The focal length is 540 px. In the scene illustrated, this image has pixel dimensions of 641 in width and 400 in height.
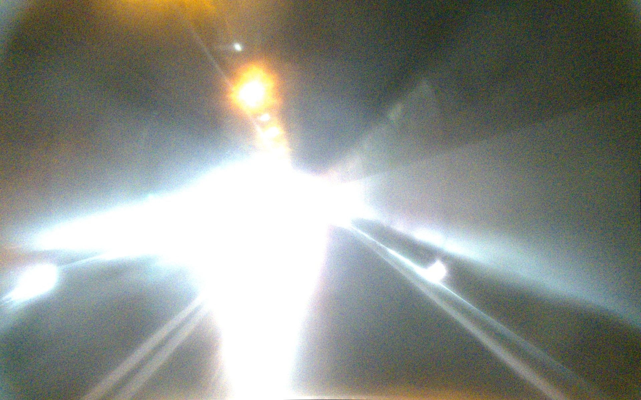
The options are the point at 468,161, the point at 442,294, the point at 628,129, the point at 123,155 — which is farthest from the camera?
the point at 123,155

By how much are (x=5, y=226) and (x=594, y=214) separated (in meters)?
6.70

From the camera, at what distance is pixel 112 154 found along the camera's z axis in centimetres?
1806

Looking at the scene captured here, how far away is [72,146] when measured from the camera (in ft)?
49.2

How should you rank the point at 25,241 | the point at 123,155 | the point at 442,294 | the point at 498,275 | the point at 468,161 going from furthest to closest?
the point at 123,155
the point at 468,161
the point at 498,275
the point at 442,294
the point at 25,241

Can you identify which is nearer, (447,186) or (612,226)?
(612,226)

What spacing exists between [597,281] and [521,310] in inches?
38.9

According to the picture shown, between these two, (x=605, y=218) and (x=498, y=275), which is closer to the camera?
(x=605, y=218)

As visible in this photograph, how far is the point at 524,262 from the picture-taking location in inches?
356

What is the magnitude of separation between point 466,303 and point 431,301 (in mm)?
702

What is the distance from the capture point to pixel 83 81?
14.7 meters

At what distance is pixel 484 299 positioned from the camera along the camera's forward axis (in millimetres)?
7467

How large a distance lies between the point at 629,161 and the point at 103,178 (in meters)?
15.7

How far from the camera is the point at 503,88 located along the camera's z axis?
395 inches

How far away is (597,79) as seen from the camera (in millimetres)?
6837

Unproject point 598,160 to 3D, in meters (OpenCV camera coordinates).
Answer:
(3.58, -0.46, 7.10)

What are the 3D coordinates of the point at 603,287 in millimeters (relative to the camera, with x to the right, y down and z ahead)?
(3410, 1065, 6612)

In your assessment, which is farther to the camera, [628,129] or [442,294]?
[442,294]

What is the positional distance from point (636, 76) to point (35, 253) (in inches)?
250

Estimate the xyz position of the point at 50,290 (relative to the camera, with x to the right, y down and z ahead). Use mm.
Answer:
(-2356, 764, 4609)

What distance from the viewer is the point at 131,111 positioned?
60.4 ft

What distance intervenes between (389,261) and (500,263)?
11.9 feet

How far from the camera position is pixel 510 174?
10.1 meters
